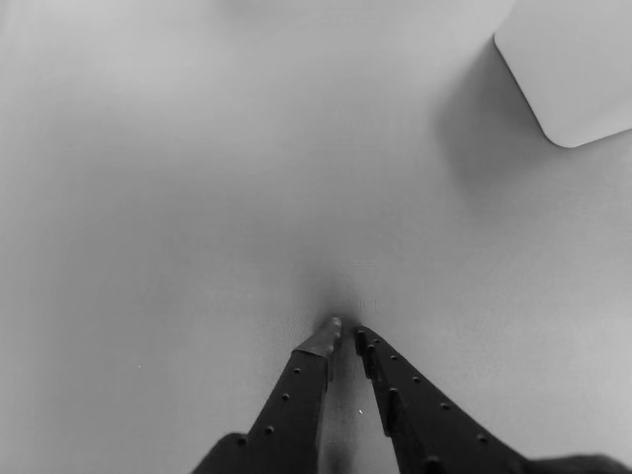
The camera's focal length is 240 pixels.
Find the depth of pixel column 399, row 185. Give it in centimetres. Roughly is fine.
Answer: 12 cm
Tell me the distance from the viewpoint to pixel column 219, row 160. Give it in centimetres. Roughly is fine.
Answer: 12 cm
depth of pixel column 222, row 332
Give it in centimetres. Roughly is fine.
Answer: 12 cm
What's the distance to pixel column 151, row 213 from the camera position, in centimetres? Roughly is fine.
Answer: 12 cm
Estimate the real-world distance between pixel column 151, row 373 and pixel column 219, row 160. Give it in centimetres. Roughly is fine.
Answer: 11 cm
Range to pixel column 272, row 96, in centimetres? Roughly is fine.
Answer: 12 cm
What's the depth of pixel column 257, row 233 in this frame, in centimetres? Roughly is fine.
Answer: 12 cm
